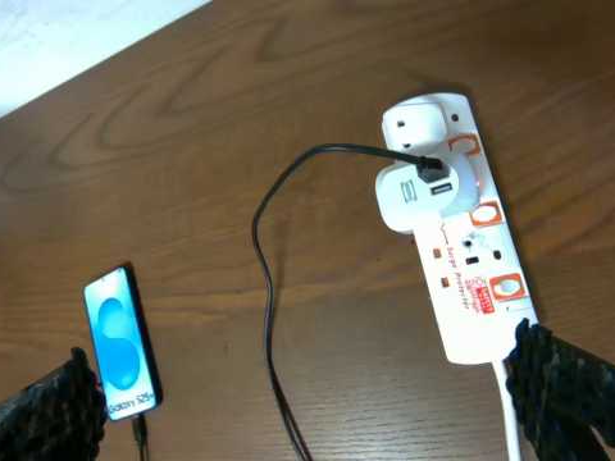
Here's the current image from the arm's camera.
1. The phone at pixel (x=128, y=370), length end to end?
Roughly 6.1in at its longest.
